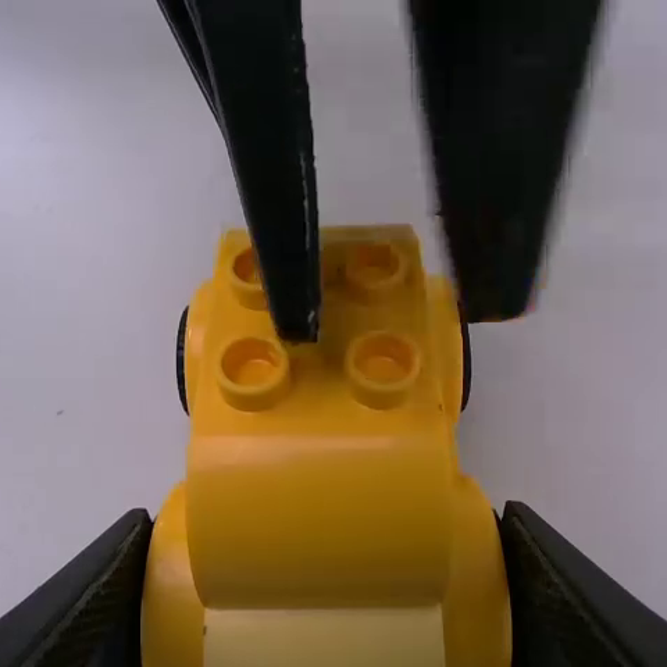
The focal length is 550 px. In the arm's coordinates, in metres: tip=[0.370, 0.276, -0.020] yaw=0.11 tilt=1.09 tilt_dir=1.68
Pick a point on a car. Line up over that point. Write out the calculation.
Car: pixel (320, 502)
Where the gripper would land: (329, 539)
Error right in the image ≈ -0.001 m
Error up in the image ≈ -0.004 m
Image right, in the arm's axes = (cos(yaw), sin(yaw)) = (cos(0.11), sin(0.11)) = (0.994, 0.110)
Image up, in the arm's axes = (-sin(yaw), cos(yaw)) = (-0.110, 0.994)
Move = error right · image right + error up · image up = -0.001 · (0.994, 0.110) + (-0.004) · (-0.110, 0.994) = (-0.001, -0.004) m
Target = tip + move = (0.370, 0.276) + (-0.001, -0.004) = (0.369, 0.272) m
Distance to move = √((-0.001)² + (-0.004)²) = 0.004 m
Lined up before moving (within 0.02 m)? 0.004 < 0.02, so yes
